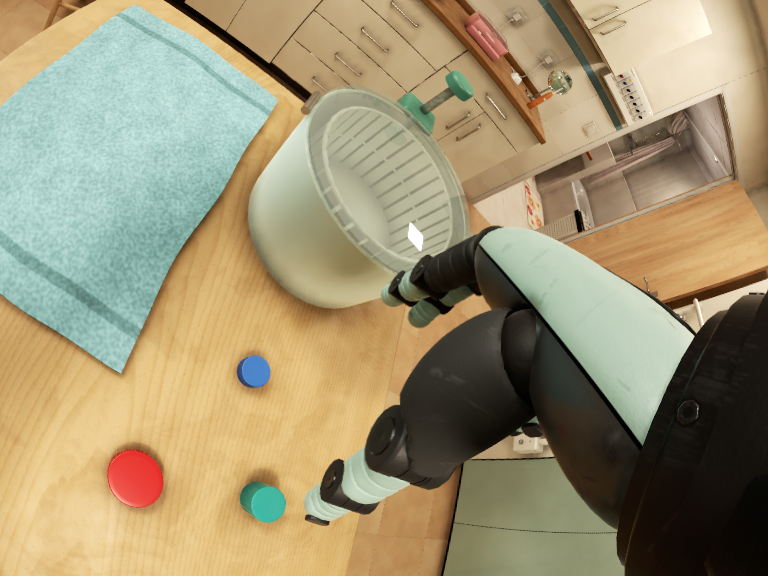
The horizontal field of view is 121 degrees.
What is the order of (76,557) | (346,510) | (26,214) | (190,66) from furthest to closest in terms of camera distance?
1. (190,66)
2. (26,214)
3. (76,557)
4. (346,510)

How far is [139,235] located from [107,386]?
0.155m

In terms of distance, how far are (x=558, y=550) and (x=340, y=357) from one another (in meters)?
1.391

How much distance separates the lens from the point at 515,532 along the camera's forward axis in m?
1.273

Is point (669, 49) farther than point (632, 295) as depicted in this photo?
Yes

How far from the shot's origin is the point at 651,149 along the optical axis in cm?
347.0

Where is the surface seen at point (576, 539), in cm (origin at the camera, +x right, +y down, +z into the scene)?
(76.8, 100.3, 106.8)

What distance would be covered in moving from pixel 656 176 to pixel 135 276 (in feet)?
17.221

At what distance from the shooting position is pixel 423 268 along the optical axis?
6.36 inches

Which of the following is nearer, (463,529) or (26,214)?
(26,214)

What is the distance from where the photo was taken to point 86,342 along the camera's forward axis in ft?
0.828

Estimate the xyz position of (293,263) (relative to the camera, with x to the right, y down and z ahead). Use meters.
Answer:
(-0.097, -0.026, 0.383)

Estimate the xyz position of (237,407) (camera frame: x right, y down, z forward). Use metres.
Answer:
(-0.154, 0.125, 0.347)

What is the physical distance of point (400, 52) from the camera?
53.38 inches

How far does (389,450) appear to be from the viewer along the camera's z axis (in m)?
0.090

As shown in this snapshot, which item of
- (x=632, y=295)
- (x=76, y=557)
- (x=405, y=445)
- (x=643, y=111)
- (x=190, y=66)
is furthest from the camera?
(x=643, y=111)

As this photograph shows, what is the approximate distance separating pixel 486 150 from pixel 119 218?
171.9cm

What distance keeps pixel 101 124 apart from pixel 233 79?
0.216 metres

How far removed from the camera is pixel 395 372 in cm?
162.4

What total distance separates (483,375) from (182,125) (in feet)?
1.519

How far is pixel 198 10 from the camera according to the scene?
4.058 feet

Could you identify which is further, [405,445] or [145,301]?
[145,301]

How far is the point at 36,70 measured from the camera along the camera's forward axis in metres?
0.237
